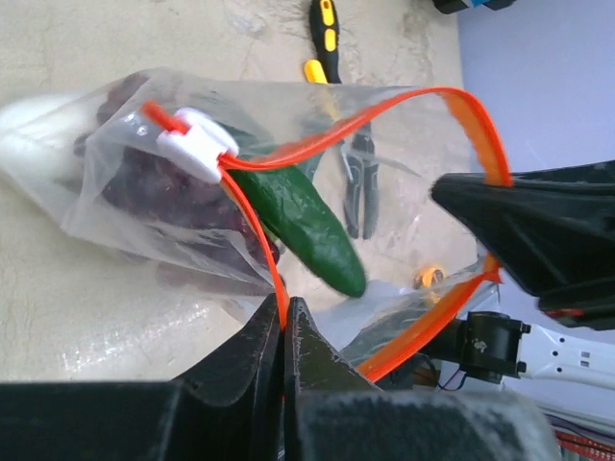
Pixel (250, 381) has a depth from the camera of 2.9 inches.
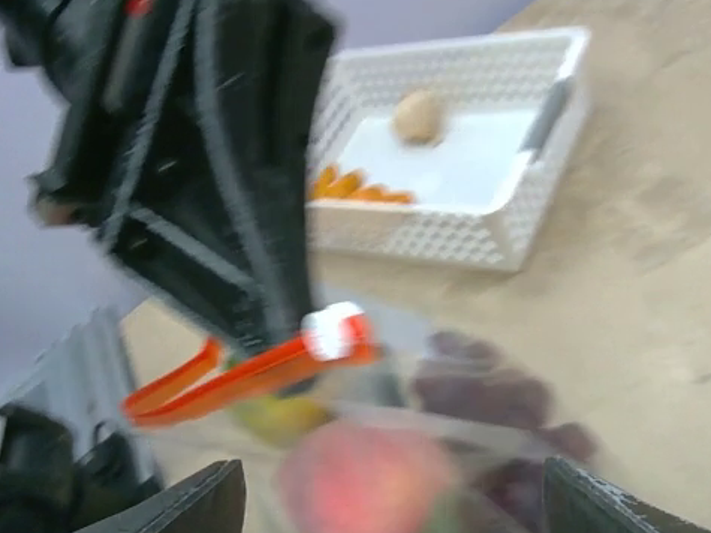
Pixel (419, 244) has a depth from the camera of 21.3 inches.
